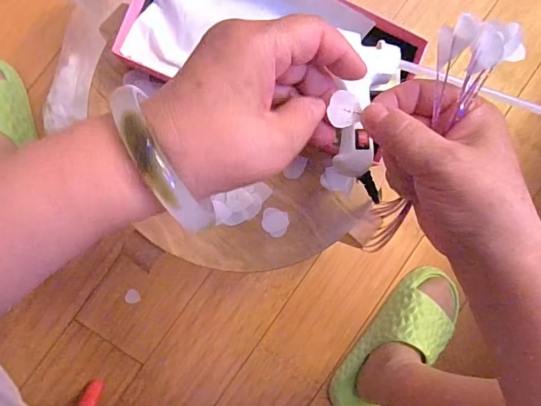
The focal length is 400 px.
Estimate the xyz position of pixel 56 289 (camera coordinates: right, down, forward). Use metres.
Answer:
(-0.309, 0.125, 0.592)

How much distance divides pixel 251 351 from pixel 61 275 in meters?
0.307

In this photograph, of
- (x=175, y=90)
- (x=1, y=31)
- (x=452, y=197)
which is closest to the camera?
(x=175, y=90)

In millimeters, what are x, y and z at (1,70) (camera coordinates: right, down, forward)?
(-382, -189, 579)

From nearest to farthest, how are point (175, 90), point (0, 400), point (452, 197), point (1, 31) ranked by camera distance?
1. point (175, 90)
2. point (452, 197)
3. point (0, 400)
4. point (1, 31)

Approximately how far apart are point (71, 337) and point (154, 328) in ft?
0.381

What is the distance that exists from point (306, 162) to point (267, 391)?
0.450m

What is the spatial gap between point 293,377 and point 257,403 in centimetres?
6.8

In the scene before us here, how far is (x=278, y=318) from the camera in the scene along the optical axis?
25.44 inches

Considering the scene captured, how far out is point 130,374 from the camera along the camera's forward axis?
2.037 feet

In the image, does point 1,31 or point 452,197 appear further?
point 1,31

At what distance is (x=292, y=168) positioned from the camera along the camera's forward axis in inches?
13.51

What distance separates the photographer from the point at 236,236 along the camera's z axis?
339 mm

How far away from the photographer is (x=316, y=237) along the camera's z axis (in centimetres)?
34.5

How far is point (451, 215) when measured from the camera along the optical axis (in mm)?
213

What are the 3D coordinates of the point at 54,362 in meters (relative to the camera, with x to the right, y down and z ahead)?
(-0.308, 0.228, 0.586)

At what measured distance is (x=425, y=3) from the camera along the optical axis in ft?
2.204

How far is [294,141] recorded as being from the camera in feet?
0.634

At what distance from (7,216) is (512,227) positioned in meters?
0.230

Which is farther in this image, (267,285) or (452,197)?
(267,285)

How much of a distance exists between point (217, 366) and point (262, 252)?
0.369m

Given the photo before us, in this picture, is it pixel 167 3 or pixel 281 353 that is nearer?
pixel 167 3

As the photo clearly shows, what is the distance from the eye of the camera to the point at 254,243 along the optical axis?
0.340 metres
